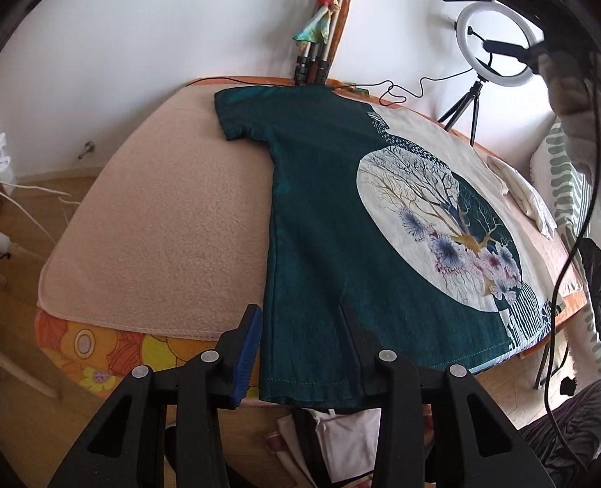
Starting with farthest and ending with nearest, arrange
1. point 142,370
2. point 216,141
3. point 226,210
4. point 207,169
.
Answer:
point 216,141 → point 207,169 → point 226,210 → point 142,370

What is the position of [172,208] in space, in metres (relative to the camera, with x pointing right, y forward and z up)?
(-0.118, 0.199, 0.033)

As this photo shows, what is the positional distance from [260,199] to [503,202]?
46.7 centimetres

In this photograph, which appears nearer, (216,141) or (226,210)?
(226,210)

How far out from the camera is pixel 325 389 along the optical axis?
0.417ft

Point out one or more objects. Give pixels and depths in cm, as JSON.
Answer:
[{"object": "pink towel", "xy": [160, 223], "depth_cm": 18.7}]

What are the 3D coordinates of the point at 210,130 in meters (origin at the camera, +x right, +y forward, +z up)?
(-0.125, 0.289, 0.158)

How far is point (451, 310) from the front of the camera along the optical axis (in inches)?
7.00

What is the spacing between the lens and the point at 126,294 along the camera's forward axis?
145mm

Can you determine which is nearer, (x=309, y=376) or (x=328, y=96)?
(x=309, y=376)

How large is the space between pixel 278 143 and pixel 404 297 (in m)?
0.21

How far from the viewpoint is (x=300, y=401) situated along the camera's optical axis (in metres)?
0.12

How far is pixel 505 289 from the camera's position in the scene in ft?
0.68

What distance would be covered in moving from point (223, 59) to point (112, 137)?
466 millimetres

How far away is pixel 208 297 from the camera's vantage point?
158 mm

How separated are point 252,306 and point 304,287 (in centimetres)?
6.1

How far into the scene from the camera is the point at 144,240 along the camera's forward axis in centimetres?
17.5

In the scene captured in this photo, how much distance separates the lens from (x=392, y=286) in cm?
18.3
